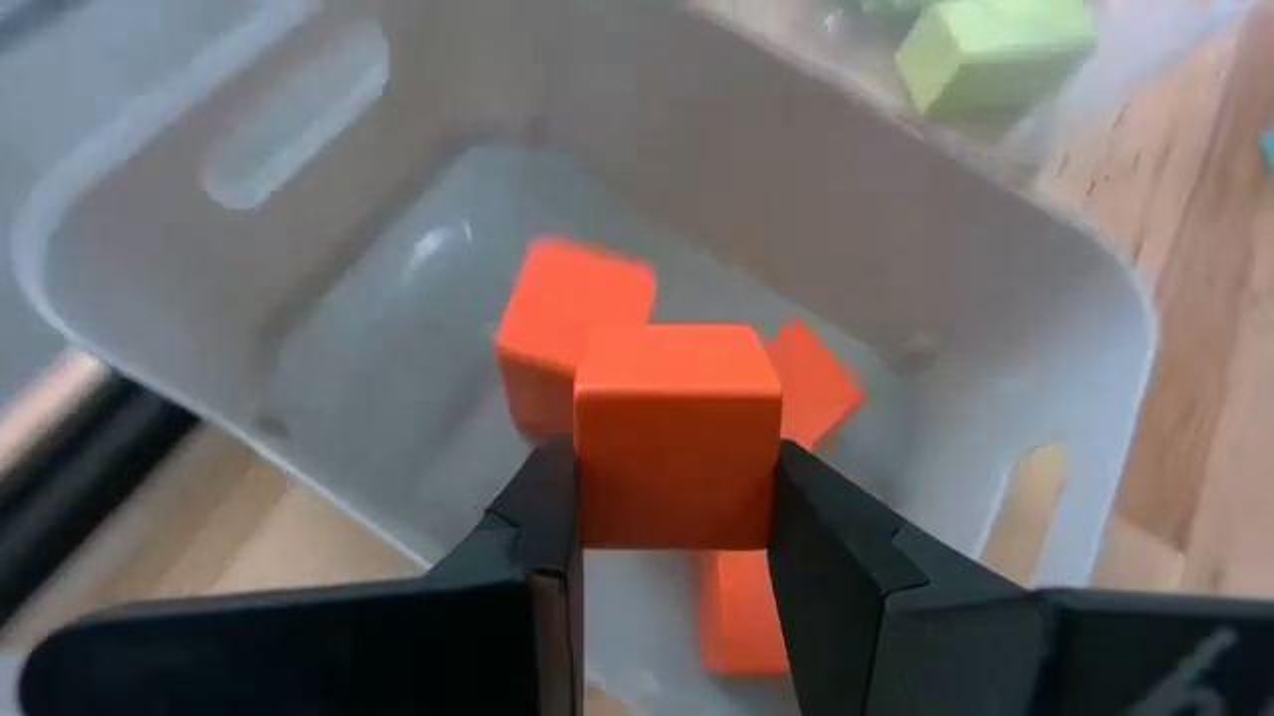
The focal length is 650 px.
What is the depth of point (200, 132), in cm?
13.4
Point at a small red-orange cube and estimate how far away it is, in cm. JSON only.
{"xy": [679, 394], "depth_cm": 9.0}
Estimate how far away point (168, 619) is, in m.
0.04
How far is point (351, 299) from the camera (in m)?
0.20
